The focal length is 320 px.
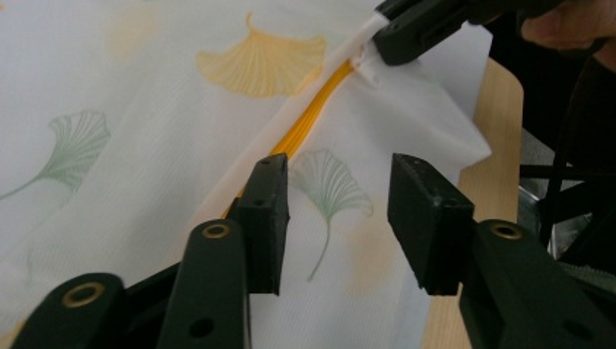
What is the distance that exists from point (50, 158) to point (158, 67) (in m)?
0.069

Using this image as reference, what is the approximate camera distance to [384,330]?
0.156m

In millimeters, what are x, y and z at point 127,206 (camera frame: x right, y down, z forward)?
(-78, 14, 136)

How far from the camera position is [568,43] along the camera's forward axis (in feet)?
0.554

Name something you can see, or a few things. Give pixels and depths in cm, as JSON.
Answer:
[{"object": "zipper", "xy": [308, 121], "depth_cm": 18.5}]

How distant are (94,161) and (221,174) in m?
0.055

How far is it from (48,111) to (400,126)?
184 millimetres

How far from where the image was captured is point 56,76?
0.151 m

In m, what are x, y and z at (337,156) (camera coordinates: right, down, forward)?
(0.017, -0.010, 0.185)

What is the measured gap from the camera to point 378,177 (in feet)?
0.624

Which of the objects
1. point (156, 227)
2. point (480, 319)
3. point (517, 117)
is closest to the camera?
point (480, 319)

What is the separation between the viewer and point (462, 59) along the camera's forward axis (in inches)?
11.36

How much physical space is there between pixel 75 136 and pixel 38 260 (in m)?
0.055

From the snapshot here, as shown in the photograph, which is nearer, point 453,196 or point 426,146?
point 453,196

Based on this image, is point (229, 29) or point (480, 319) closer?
point (480, 319)

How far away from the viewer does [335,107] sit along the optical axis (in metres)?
0.194

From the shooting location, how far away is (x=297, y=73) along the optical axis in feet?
0.584

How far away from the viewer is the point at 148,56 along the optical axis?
0.568 ft
